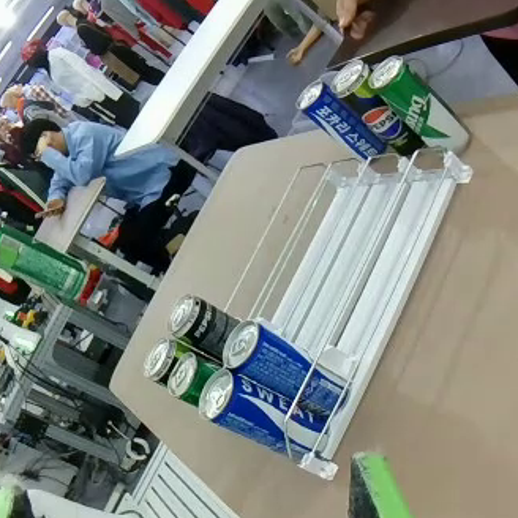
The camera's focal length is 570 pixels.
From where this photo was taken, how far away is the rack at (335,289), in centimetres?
About 70.2 cm.

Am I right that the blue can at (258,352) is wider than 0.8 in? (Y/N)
Y.

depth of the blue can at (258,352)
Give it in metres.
About 0.532 m.

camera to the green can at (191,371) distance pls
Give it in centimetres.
About 60.5 cm.

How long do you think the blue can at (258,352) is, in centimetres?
About 13.6 cm.

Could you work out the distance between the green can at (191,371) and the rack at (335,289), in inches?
About 8.6 in.

